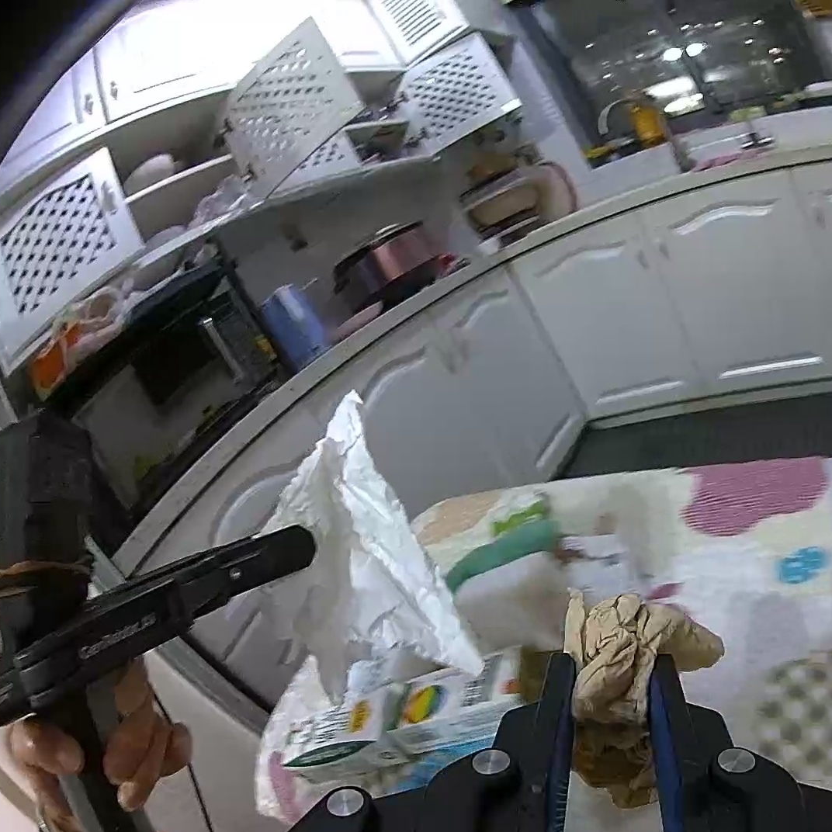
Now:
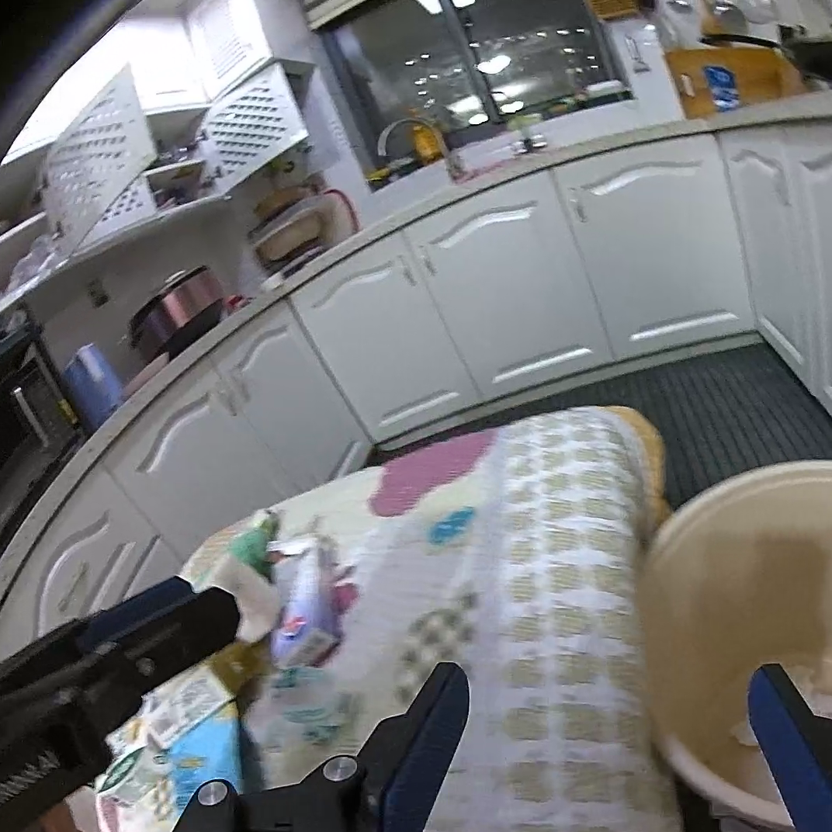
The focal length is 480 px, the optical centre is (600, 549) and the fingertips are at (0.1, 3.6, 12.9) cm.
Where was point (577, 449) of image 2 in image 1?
out of view
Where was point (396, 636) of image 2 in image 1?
[750, 680]
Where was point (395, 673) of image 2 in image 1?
[754, 724]
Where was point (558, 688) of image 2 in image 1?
out of view
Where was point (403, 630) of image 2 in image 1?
[758, 676]
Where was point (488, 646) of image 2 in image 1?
out of view
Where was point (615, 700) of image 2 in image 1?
out of view
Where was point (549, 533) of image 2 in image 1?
out of view
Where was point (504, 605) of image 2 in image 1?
out of view
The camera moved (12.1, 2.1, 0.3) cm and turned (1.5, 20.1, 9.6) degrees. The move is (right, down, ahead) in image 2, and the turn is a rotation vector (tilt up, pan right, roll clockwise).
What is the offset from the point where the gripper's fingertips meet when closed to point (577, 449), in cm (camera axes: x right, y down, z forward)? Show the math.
Same point in image 1: out of view, so can't triangulate
Estimated depth ≈ 31.7 cm
Right of the camera = (x − centre x) × depth / focal length = (577 − 600) × 31.7 / 480 = -1.5 cm
Down from the camera = (y − centre y) × depth / focal length = (449 − 549) × 31.7 / 480 = -6.6 cm
From the fingertips = (right, down, depth) − fingertips = (-1.5, -6.6, 31.7) − (0.1, 3.6, 12.9) = (-1.6, -10.2, 18.8) cm
Is that point where the fingertips would close? no
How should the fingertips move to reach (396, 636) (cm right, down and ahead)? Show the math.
Same point in image 1: (750, 680)
Lens distortion: too large to triangulate
Estimated depth ≈ 25.6 cm
Right of the camera ≈ -11.7 cm
Down from the camera ≈ 5.0 cm
From the fingertips = (right, down, depth) − fingertips = (-11.7, 5.0, 25.6) − (0.1, 3.6, 12.9) = (-11.8, 1.4, 12.7) cm
Is that point where the fingertips would close? no
